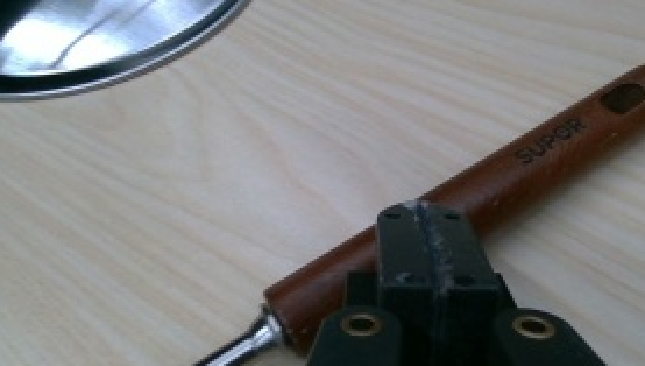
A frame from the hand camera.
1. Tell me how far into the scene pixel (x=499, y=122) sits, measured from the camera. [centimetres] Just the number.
14.9
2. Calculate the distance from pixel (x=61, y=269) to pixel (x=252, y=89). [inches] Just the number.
3.0
